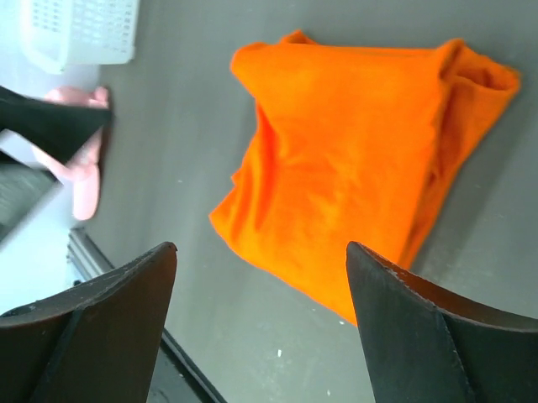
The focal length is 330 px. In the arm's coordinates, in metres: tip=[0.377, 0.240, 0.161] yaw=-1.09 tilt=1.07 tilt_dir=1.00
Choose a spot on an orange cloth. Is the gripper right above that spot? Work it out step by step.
Orange cloth: at (368, 130)
Going straight down, the gripper lands at: (362, 233)
Gap right in the picture ≈ 0.002 m
Gap up in the picture ≈ 0.071 m
Picture right, in the arm's axes = (cos(yaw), sin(yaw)) = (cos(-1.09), sin(-1.09)) = (0.462, -0.887)
Picture up, in the arm's axes = (-sin(yaw), cos(yaw)) = (0.887, 0.462)
Move = gap right × picture right + gap up × picture up = 0.002 × (0.462, -0.887) + 0.071 × (0.887, 0.462) = (0.064, 0.031) m
New position = tip + move = (0.377, 0.240) + (0.064, 0.031) = (0.441, 0.271) m
Length of the move = √(0.064² + 0.031²) = 0.071 m
Lined up (within 0.02 m)? 0.071 ≥ 0.02, so no
